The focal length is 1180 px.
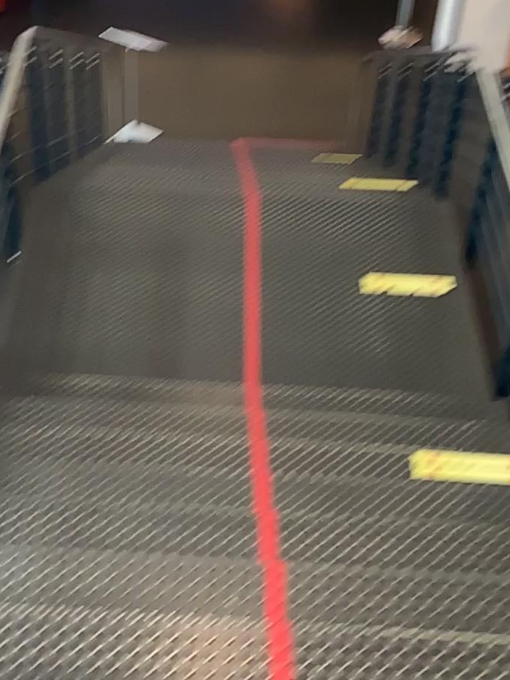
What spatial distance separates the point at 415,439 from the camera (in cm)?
441

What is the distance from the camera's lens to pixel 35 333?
4.92m

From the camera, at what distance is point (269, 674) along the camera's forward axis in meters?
1.99

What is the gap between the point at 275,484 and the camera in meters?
3.90

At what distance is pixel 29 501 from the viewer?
362 centimetres

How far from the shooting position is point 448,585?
3196 mm

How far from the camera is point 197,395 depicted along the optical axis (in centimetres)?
474
